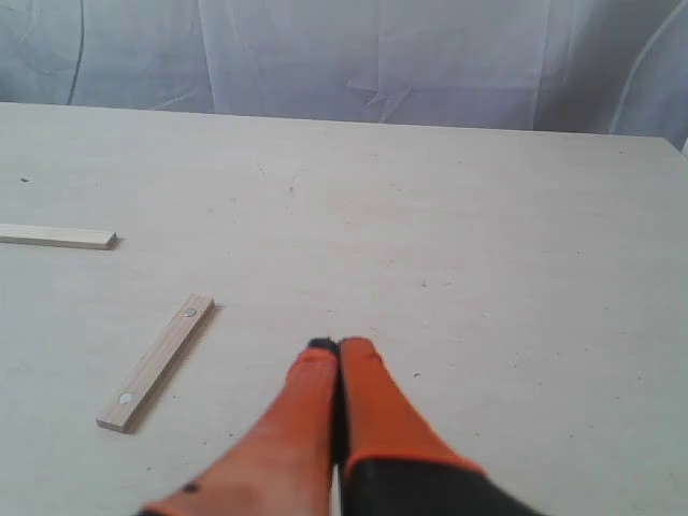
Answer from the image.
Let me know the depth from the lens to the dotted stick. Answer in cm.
34.2
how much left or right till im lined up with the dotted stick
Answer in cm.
left 11.6
